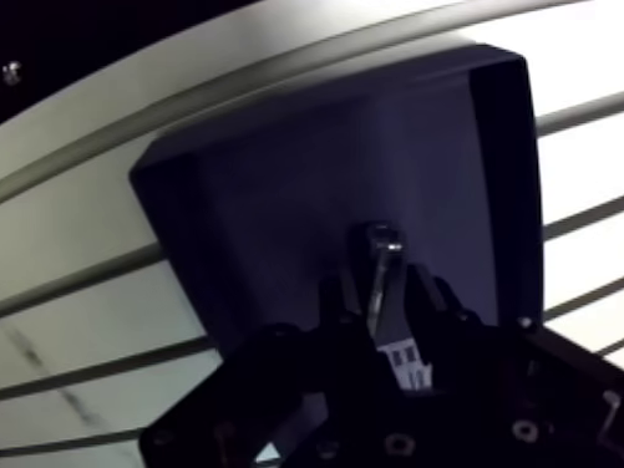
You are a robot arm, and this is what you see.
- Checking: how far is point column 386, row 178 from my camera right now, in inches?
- 6.7 inches.
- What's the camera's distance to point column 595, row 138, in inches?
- 6.8 inches.
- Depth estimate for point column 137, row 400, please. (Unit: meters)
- 0.224 meters.
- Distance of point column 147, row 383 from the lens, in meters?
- 0.219 meters.
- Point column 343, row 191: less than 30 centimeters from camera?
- Yes.
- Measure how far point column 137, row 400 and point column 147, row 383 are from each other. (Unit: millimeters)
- 15 millimeters.
